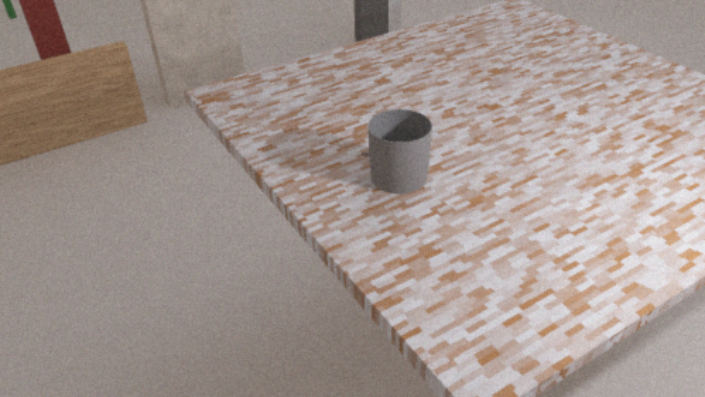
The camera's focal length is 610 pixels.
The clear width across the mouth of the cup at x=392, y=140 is 3.8 inches.
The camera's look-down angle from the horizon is 38°.
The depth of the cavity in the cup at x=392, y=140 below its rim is 3.6 inches.
